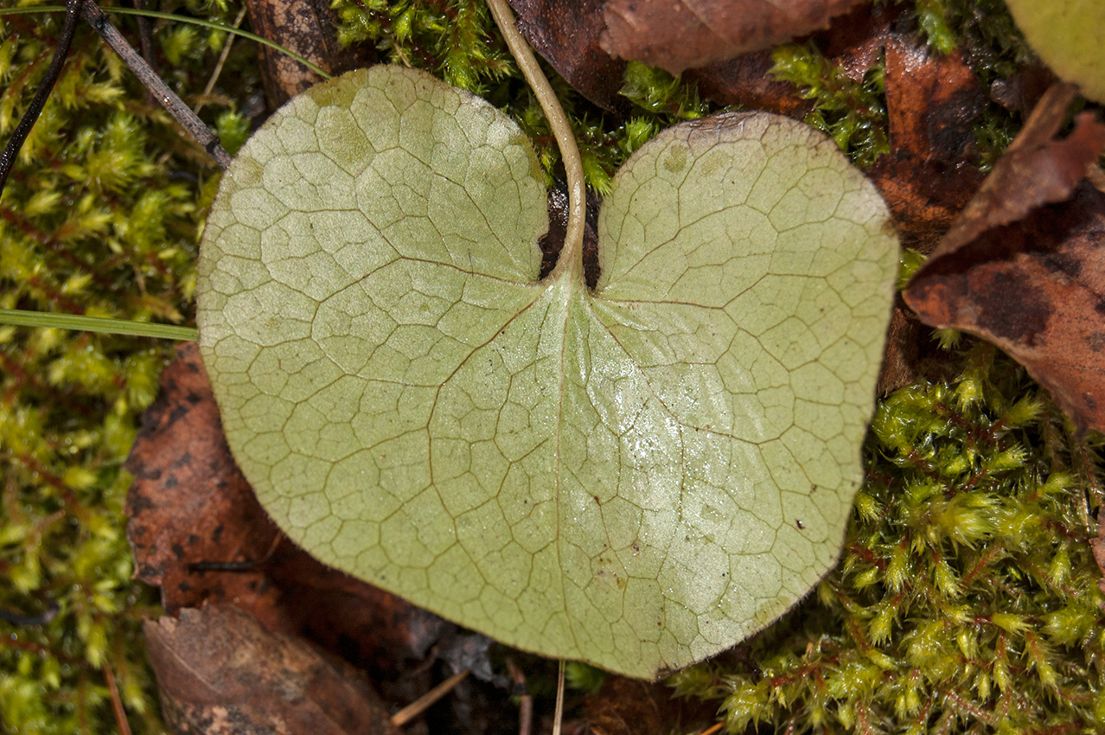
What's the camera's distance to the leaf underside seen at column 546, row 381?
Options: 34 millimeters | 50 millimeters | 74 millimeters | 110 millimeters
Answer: 74 millimeters
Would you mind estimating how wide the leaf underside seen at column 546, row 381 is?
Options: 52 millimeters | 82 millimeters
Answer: 52 millimeters
